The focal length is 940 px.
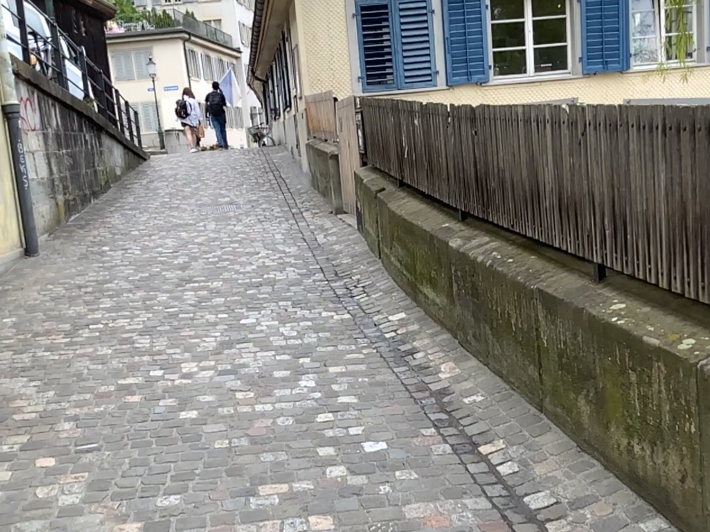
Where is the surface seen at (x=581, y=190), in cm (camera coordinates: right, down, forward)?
(86, -29, 354)

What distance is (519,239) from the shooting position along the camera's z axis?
428 centimetres

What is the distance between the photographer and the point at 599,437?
3306 millimetres

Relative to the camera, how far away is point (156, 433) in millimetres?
3995

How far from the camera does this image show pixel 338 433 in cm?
390

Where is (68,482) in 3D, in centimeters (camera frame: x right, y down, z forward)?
(-107, 81, 353)

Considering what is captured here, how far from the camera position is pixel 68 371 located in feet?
16.3

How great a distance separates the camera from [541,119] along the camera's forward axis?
389 cm

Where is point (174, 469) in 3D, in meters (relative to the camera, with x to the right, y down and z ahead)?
(-0.69, 0.78, 3.61)

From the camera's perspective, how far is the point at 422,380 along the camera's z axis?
4.48 meters

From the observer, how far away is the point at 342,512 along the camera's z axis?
3.18m

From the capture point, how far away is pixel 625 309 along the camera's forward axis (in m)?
3.09
